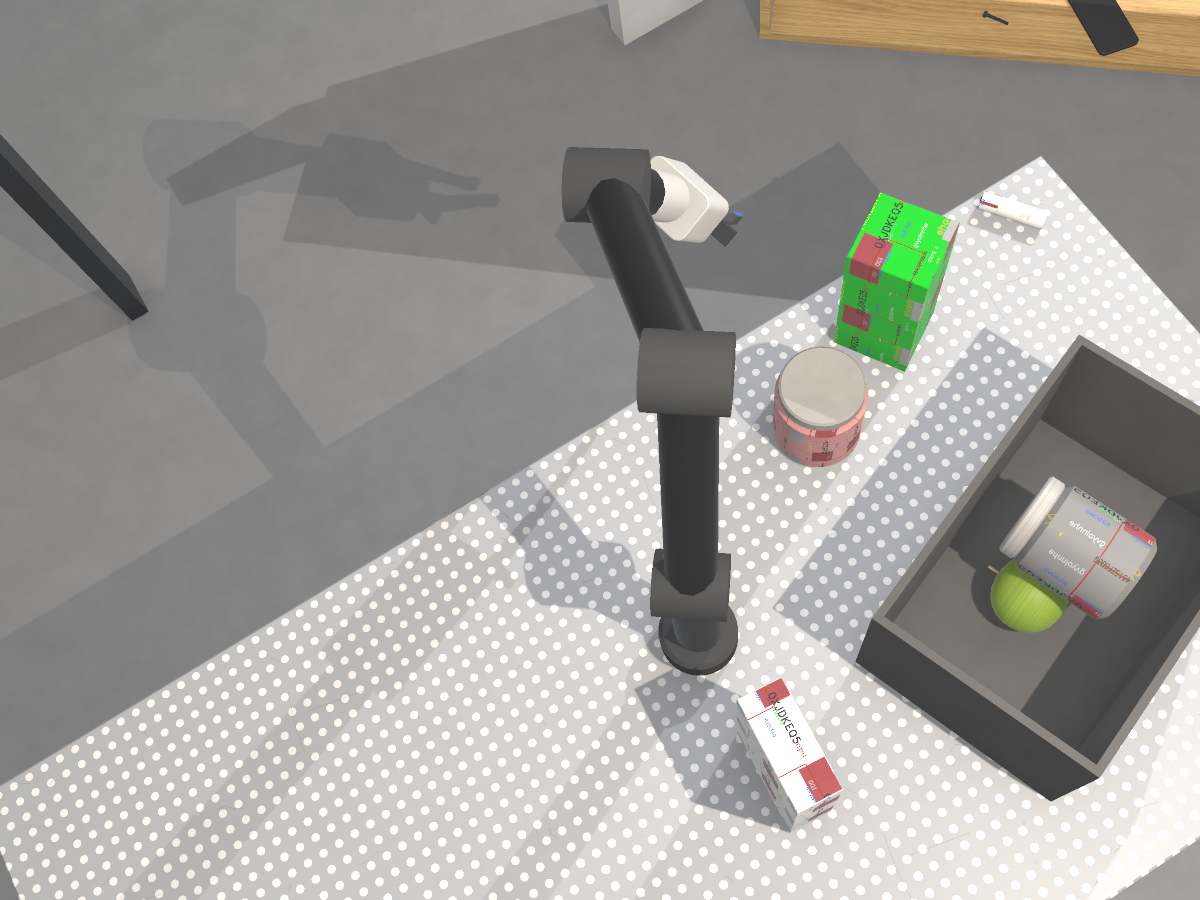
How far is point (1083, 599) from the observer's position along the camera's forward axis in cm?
108.6

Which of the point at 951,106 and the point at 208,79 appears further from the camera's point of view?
the point at 208,79

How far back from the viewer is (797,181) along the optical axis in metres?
2.200

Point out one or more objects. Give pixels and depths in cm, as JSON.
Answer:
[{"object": "battery", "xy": [1013, 210], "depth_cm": 132.3}]

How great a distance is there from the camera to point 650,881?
1154mm

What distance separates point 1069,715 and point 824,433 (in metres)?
0.324

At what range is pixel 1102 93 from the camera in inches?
86.58

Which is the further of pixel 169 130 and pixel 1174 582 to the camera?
pixel 169 130

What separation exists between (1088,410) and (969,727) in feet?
0.991

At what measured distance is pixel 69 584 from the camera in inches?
82.00

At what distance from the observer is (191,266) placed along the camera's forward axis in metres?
2.262

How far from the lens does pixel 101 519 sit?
2116mm

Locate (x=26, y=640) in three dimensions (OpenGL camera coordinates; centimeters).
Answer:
(-88.3, -29.3, -205.8)

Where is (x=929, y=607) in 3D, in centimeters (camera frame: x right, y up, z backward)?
(29.8, -14.2, -120.8)

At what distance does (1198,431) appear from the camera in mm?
1094

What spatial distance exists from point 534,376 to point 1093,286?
3.313 ft

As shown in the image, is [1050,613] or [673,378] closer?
[673,378]

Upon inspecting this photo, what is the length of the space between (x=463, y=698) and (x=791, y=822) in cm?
32.3
